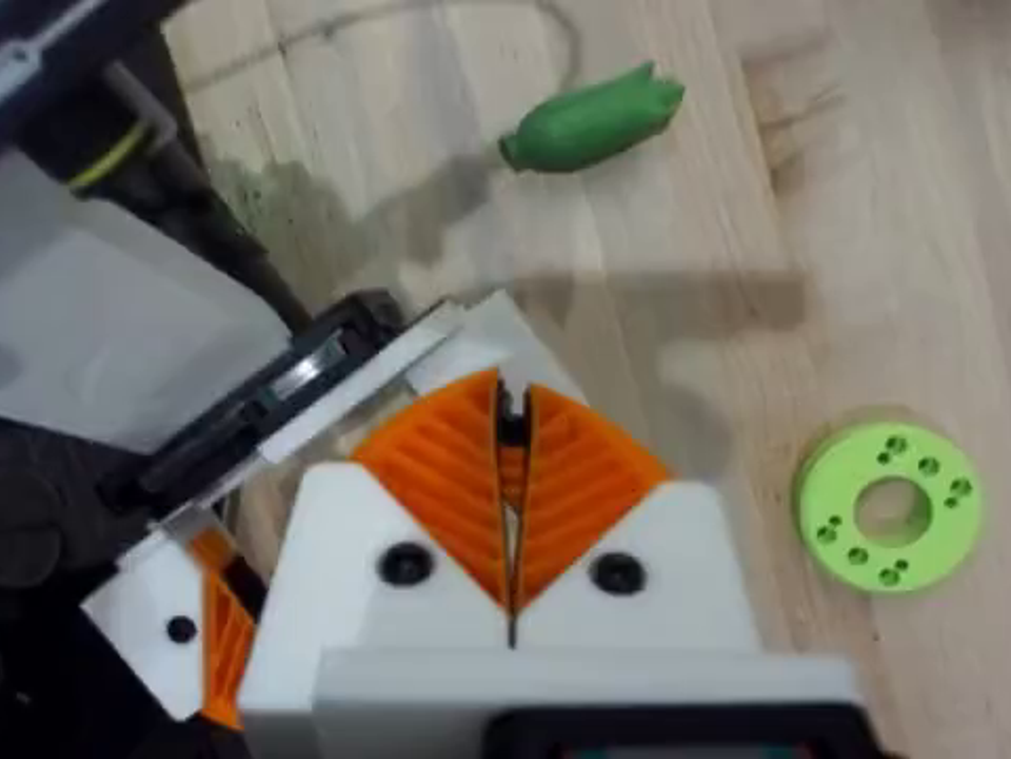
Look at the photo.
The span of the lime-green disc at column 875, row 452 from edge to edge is 8.9 cm.
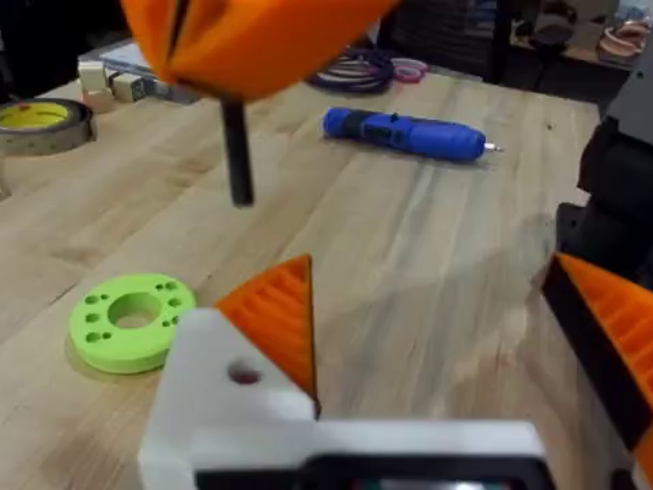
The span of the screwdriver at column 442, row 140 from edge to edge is 4.1 cm.
